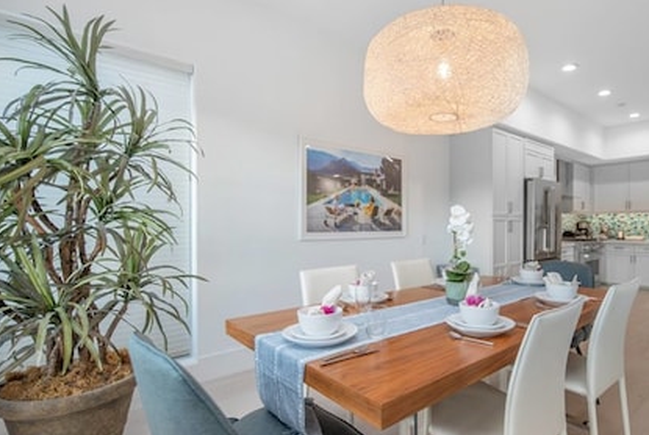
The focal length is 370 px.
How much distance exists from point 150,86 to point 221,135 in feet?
1.74

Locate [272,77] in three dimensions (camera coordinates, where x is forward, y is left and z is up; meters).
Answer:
(3.13, 0.37, 1.15)

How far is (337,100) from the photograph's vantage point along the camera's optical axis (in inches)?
135

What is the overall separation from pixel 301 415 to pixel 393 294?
1.06m

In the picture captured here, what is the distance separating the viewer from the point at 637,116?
4.93m

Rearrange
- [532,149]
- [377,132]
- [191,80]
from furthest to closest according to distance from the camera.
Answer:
[532,149], [377,132], [191,80]

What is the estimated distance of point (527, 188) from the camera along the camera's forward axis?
429cm

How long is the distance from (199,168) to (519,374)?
245 cm

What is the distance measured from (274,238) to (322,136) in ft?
3.31

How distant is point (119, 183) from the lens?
75.5 inches

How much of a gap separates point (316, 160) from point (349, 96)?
75cm

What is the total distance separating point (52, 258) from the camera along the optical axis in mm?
1932

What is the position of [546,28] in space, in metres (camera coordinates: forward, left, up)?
(2.89, -1.95, 1.65)

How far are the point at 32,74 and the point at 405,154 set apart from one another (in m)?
2.92

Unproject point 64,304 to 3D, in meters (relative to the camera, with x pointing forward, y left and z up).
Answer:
(1.75, 1.04, -0.36)

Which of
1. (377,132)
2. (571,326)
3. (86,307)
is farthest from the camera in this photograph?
(377,132)

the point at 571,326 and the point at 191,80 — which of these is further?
the point at 191,80

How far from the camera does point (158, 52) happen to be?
8.92 feet

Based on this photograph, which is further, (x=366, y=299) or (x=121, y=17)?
(x=121, y=17)

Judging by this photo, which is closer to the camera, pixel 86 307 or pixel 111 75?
pixel 86 307

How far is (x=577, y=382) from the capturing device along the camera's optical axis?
1.55 m

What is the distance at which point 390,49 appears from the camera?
77.0 inches

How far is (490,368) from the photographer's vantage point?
1.17 m
